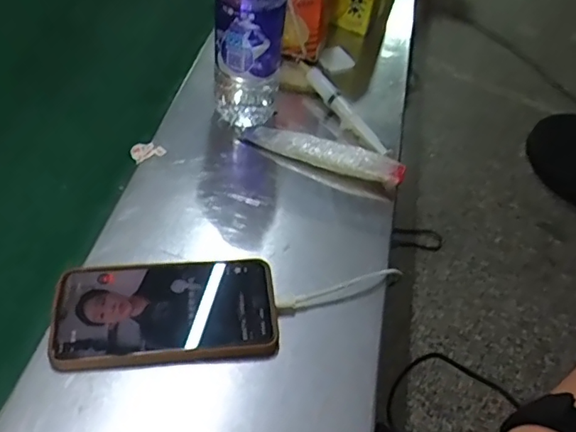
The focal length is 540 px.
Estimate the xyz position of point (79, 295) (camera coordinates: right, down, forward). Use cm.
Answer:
(-15.3, 5.9, 39.5)

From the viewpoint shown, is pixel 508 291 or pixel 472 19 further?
pixel 472 19

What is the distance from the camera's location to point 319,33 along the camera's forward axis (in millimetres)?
612

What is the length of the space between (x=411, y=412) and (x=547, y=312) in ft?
1.471

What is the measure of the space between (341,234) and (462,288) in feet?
2.914

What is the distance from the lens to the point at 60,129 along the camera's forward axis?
1.765 ft

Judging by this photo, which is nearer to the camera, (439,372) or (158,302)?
(158,302)

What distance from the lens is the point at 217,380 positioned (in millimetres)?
384

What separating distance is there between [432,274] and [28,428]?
3.571 ft

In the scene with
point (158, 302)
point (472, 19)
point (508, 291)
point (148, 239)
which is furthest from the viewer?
point (472, 19)

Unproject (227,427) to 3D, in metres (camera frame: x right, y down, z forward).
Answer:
(-0.041, 0.143, 0.364)

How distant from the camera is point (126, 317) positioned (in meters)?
0.390

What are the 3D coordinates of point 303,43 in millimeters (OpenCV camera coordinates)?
(18, -198, 619)

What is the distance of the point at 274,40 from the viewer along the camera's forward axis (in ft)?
1.645

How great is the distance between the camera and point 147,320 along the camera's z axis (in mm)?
391

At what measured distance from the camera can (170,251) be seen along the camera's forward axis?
0.441 metres

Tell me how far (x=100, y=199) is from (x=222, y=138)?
0.430ft

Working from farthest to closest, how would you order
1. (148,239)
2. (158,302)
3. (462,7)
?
(462,7)
(148,239)
(158,302)

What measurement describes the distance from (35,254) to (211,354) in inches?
7.04

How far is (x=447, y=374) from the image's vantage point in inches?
46.59

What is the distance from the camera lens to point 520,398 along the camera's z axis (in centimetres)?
110.4

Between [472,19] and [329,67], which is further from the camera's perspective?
[472,19]

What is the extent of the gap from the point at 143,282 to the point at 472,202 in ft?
3.884
